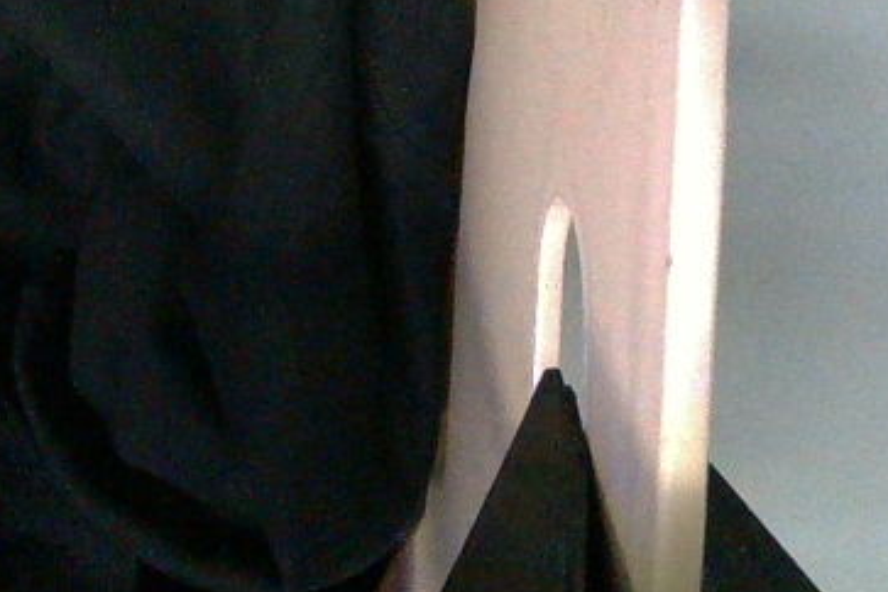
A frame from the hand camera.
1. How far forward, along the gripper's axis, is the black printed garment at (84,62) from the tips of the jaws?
4.5in in the pointing direction.
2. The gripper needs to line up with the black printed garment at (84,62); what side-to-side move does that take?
3.7in to the left.
